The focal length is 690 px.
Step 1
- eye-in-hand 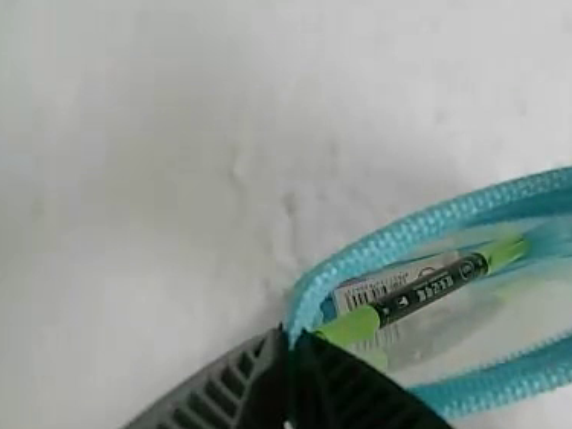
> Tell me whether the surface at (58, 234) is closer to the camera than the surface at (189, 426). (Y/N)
N
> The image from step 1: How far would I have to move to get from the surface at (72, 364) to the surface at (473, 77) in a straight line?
Approximately 236 mm.
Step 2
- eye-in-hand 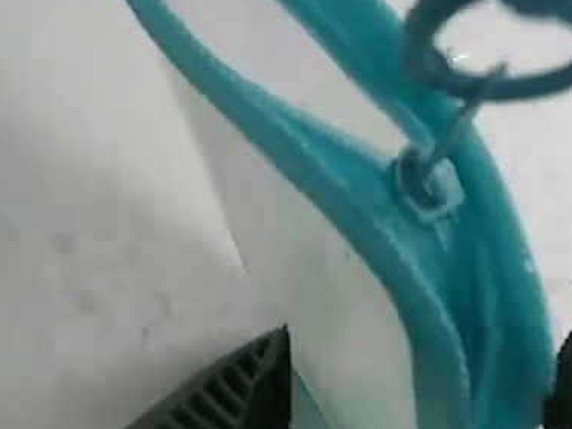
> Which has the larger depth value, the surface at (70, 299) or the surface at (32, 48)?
The farther one is the surface at (32, 48).
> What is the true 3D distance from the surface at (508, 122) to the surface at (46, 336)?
The distance is about 280 mm.
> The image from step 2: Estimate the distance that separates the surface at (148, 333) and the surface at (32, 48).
Around 180 mm, point to point.
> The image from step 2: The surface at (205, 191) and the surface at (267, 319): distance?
Roughly 78 mm.
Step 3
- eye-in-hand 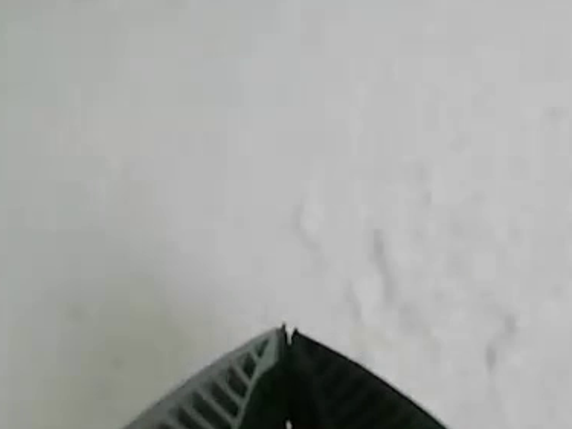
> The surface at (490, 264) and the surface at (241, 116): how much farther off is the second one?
Roughly 74 mm farther from the camera.
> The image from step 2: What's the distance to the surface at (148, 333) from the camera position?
Roughly 332 mm from the viewpoint.
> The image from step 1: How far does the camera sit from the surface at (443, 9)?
Roughly 348 mm.
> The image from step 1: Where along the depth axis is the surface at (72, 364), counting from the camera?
Looks like 325 mm.
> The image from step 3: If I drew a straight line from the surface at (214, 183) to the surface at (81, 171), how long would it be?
Best guess: 75 mm.
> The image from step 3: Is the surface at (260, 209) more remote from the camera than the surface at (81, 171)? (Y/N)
N
